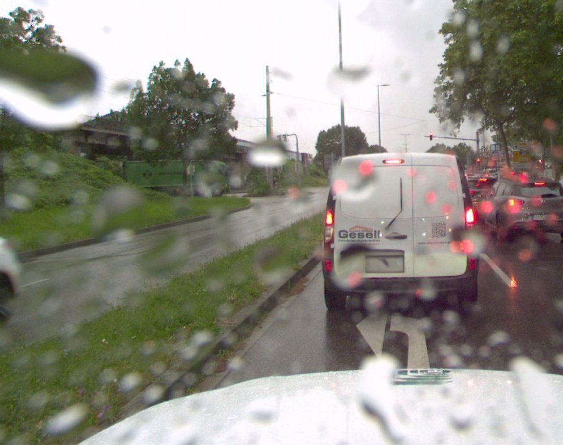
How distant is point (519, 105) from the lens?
29833mm

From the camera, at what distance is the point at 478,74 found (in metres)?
28.9

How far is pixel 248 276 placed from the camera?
6943 millimetres

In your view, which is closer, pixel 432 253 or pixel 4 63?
pixel 432 253

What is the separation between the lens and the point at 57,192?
2804cm

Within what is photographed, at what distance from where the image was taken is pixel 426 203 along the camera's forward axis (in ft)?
17.7

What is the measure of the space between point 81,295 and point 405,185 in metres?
5.17

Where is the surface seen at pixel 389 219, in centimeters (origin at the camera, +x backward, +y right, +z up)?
(-547, 118, 2)

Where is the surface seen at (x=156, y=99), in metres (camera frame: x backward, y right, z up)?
(-35.92, -7.61, 7.91)

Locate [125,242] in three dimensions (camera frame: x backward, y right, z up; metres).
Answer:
(-20.18, -5.12, -0.63)

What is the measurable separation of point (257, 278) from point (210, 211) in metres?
20.4

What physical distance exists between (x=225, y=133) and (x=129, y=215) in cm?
1242

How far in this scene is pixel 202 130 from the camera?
3237 cm

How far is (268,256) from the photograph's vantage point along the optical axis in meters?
8.73

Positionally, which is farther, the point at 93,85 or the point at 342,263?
the point at 93,85

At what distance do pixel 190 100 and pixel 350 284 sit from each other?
93.9 feet

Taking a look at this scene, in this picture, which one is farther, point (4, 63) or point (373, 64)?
point (4, 63)

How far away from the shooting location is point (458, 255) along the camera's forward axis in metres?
5.36

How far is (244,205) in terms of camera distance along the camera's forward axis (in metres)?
33.6

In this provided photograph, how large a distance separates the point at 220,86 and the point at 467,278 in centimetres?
2986

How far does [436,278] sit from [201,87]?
30160 millimetres

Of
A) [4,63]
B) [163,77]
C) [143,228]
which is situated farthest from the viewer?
[163,77]

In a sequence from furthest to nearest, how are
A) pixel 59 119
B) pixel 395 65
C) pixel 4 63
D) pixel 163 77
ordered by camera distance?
pixel 163 77, pixel 59 119, pixel 4 63, pixel 395 65
